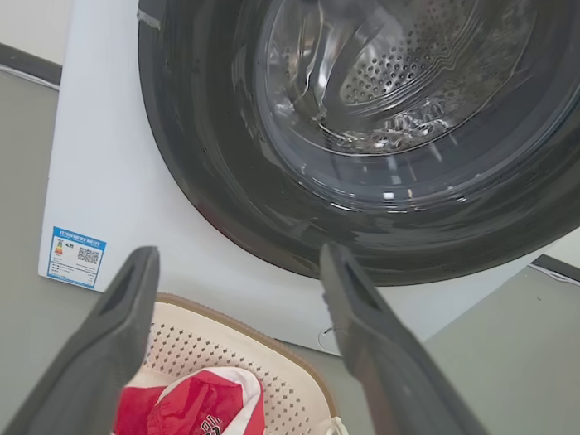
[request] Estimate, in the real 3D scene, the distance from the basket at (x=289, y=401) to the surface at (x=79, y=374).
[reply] Approximately 526 millimeters.
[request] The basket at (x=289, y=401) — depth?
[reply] Approximately 543 millimeters.
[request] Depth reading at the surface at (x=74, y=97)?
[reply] Approximately 379 millimeters.
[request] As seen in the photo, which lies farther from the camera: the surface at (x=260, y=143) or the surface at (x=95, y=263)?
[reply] The surface at (x=95, y=263).
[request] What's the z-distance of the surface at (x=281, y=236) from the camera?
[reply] Approximately 473 millimeters.
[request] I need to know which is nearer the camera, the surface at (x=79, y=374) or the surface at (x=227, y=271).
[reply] The surface at (x=79, y=374).
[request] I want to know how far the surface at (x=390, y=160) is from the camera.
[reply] Approximately 493 millimeters.
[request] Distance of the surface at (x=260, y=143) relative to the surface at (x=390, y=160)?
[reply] Approximately 161 millimeters.
